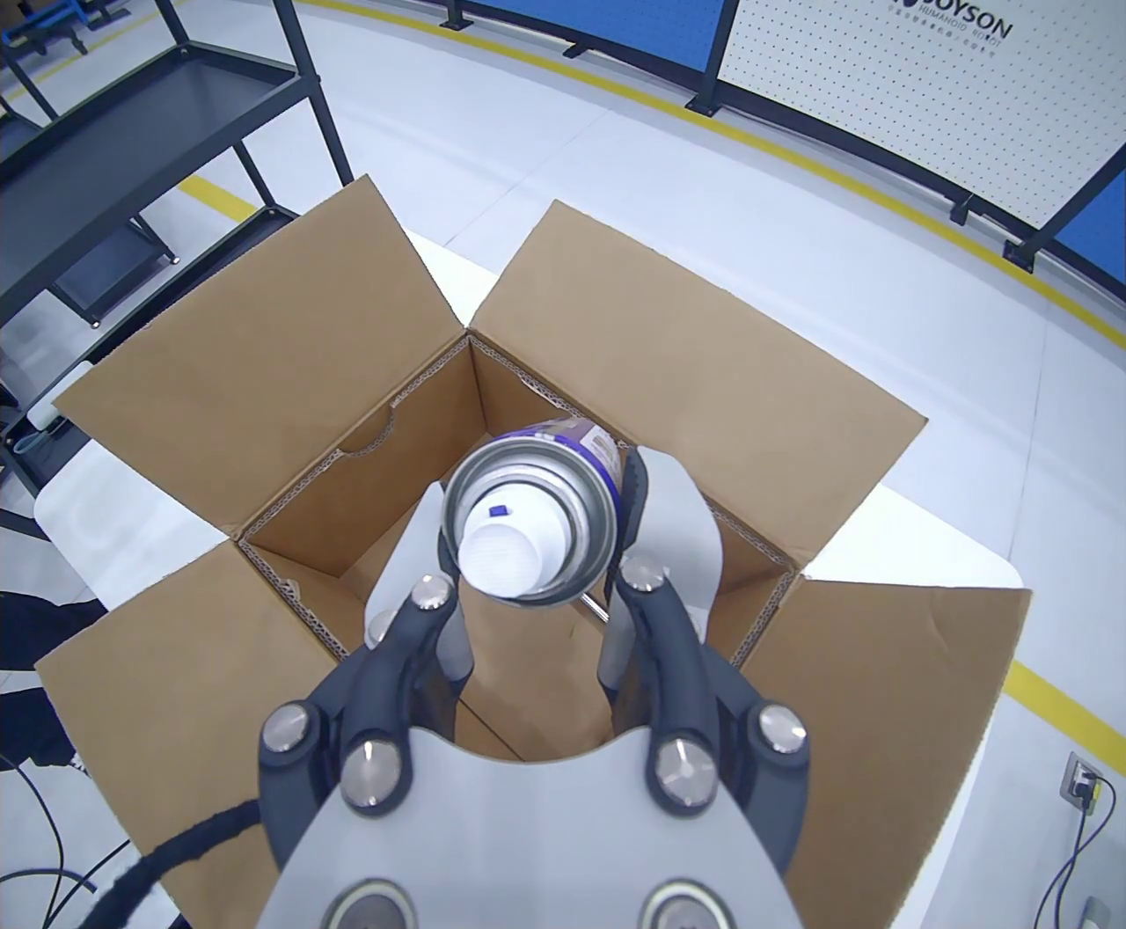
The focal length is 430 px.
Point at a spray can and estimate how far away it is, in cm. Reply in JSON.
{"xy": [529, 493], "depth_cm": 9.3}
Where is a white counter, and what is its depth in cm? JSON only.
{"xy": [921, 545], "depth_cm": 44.0}
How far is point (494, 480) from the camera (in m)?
0.099
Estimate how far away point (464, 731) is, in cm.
33.1
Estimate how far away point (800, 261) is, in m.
1.440
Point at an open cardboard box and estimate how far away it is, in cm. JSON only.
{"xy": [705, 351], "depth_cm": 29.6}
